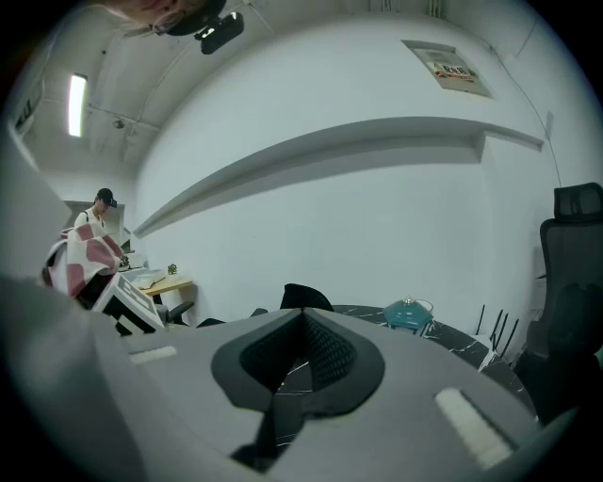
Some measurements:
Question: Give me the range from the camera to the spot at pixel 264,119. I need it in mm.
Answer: About 604 millimeters.

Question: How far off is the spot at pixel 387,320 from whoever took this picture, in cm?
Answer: About 18.3 centimeters.

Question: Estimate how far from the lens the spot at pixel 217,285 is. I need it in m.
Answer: About 1.016 meters.

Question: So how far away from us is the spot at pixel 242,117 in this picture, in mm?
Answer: About 659 millimeters.

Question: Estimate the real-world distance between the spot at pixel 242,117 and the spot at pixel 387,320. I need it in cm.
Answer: About 109.7 centimeters.

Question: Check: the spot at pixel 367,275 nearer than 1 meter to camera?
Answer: Yes.

